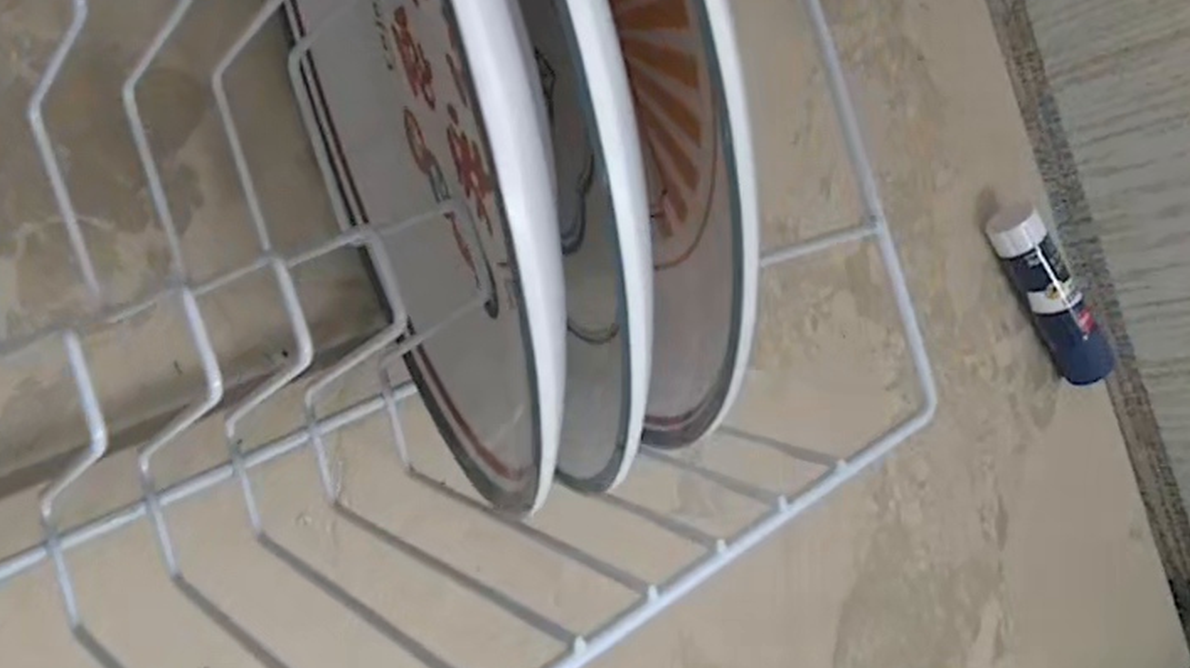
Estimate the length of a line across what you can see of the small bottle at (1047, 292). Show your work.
True span ≈ 10.4 cm
Edge pixels: (1004, 208), (1095, 385)
Span in pixels = sqrt((1095 - 1004)^2 + (385 - 208)^2) = 199 px
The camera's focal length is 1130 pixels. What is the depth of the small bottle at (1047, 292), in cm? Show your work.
Distance from the camera = focal length * true span / span in pixels = 1130 * 10.4 / 199 = 59.1 cm
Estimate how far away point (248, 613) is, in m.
0.329
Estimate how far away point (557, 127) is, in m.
0.193
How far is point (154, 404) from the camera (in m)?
0.320
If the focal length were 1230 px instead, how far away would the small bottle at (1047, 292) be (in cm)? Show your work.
Distance from the camera = focal length * true span / span in pixels = 1230 * 10.4 / 199 = 64.3 cm
